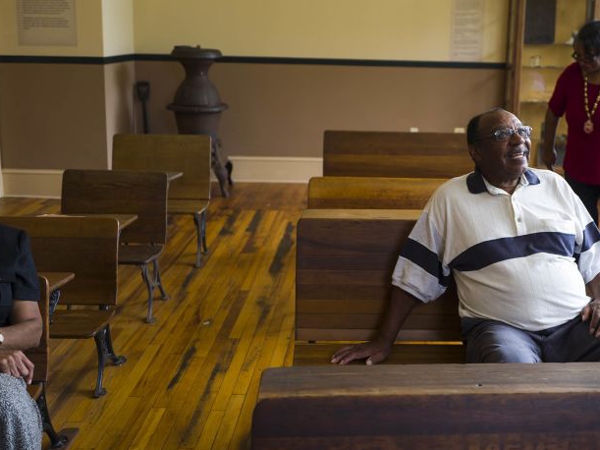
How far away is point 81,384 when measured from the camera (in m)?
3.24

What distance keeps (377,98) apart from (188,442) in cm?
492

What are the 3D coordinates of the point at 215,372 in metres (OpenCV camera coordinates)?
(-0.35, 0.62, 3.35)

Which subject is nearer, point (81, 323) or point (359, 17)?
point (81, 323)

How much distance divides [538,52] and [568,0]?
50 cm

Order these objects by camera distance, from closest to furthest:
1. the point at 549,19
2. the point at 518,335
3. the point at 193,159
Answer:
the point at 518,335 → the point at 193,159 → the point at 549,19

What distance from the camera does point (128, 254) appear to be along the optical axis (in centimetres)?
382

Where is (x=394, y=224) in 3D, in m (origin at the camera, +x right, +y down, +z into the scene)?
(0.30, 0.00, 2.47)

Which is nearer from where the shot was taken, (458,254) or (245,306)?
(458,254)

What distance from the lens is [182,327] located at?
3.88 m

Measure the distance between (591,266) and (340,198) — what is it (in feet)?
4.46

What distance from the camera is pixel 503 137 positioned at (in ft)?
7.47

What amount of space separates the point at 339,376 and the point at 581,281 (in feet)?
3.59

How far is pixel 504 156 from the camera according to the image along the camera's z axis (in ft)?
7.48

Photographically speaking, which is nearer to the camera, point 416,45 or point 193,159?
point 193,159

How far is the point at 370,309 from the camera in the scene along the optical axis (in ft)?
8.23

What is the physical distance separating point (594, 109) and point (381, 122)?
11.5 ft

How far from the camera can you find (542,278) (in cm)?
224

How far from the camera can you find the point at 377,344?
2375 millimetres

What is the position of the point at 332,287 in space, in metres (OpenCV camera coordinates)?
(0.11, 0.20, 2.51)

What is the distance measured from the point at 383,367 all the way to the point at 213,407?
4.95 ft

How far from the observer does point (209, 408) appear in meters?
3.02

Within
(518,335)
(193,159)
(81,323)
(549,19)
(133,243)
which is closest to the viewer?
(518,335)
